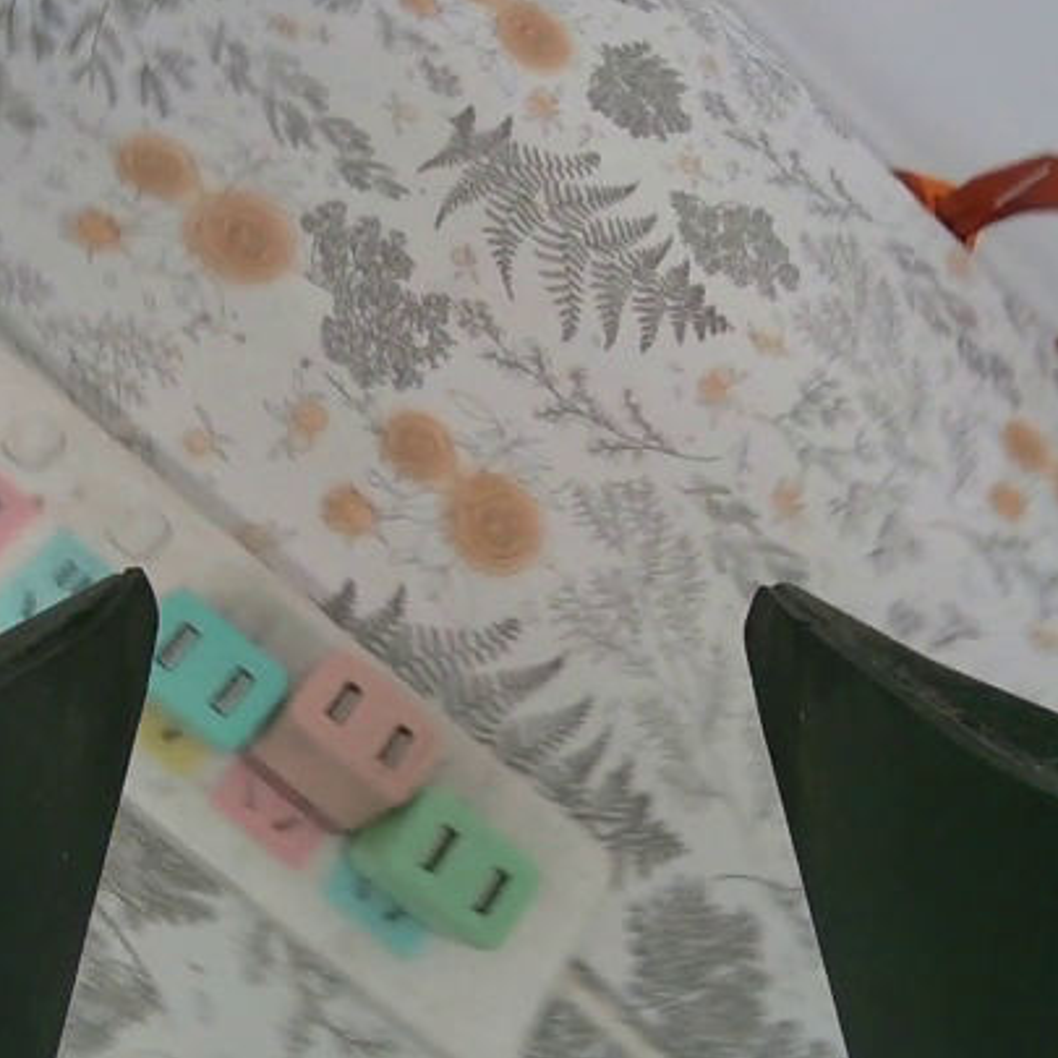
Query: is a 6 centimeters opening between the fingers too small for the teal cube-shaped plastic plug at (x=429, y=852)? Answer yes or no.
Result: no
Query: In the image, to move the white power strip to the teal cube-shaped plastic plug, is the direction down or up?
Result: down
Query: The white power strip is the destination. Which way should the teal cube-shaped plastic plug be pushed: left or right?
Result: left
